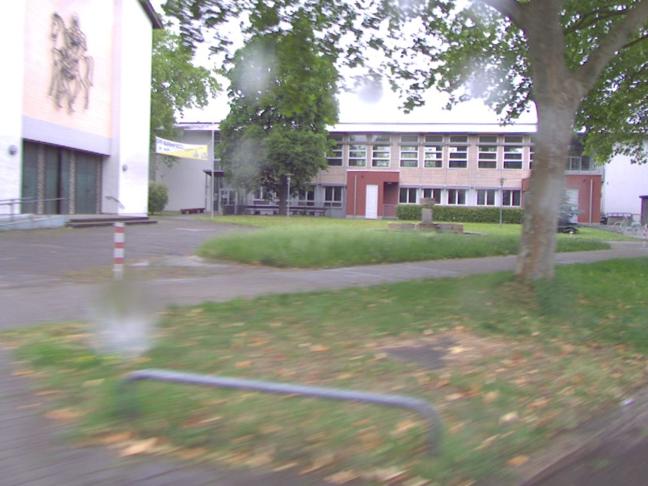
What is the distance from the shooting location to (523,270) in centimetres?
904

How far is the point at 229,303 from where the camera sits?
286 inches

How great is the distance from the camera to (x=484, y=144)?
56.8 m

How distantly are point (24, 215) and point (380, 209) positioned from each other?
30.0 m

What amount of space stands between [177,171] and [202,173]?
2.74 m

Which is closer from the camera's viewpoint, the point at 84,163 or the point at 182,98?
the point at 84,163

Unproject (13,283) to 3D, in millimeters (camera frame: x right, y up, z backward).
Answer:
(-4856, -607, -8684)

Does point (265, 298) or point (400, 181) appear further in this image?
point (400, 181)

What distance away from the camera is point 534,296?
27.5 feet

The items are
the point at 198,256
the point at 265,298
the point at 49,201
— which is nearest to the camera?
the point at 265,298

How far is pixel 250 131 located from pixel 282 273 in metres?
34.8

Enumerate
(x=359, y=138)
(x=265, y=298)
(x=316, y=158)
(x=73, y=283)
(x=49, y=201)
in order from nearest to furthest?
(x=265, y=298), (x=73, y=283), (x=49, y=201), (x=316, y=158), (x=359, y=138)

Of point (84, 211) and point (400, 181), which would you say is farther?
point (400, 181)

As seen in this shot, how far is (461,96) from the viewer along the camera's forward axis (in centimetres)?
2010

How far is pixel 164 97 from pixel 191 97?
792 centimetres

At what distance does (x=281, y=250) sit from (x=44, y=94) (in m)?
17.4

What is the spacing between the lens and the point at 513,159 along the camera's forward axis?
6233cm

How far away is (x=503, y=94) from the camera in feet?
60.2

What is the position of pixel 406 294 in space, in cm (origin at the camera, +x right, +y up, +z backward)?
(120, -73, -841)

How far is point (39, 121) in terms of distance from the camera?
2409cm

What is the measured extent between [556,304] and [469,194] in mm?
47527

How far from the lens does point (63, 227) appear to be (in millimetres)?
21973

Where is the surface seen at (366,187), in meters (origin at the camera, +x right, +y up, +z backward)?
(3.53, 4.38, -47.06)
